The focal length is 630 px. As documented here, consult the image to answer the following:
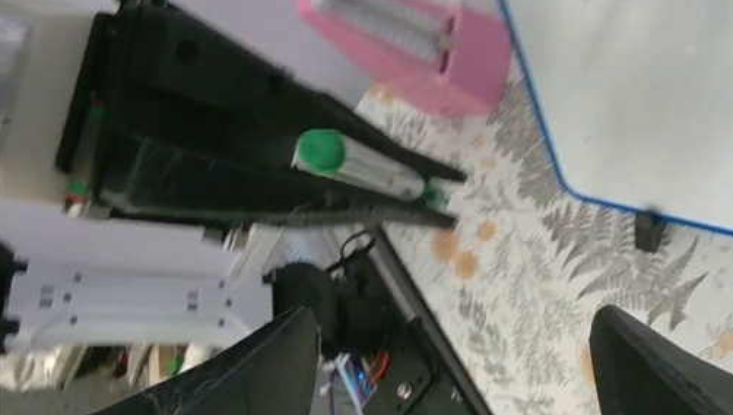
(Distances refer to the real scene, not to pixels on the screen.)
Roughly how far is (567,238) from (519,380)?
0.129m

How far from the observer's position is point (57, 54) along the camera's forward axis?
0.189 meters

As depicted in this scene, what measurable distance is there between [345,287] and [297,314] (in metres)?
0.605

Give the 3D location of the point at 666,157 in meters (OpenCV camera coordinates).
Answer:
(0.195, -0.033, 0.389)

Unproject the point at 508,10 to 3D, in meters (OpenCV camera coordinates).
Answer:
(0.096, -0.131, 0.417)

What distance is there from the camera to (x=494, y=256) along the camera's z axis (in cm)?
57.9

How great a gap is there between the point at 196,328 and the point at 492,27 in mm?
388

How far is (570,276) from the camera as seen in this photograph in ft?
1.664

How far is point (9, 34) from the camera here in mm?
159

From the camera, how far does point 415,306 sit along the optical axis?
650mm

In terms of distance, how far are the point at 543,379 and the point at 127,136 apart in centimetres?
41.3

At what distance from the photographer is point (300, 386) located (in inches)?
5.23

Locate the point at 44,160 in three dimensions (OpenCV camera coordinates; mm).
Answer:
(-91, -13, 196)

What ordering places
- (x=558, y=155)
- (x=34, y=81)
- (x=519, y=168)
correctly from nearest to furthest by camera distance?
(x=34, y=81), (x=558, y=155), (x=519, y=168)

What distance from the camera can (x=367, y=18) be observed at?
551mm

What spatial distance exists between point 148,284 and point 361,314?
20.4 cm

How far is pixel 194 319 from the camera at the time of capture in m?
0.550

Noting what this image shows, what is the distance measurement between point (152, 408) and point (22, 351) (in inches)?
18.73

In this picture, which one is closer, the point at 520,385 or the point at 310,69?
the point at 520,385

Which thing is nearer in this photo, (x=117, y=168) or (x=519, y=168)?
(x=117, y=168)

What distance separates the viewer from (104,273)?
21.35 inches

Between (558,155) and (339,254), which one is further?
(339,254)

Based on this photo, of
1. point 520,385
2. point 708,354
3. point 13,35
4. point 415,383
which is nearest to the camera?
point 13,35
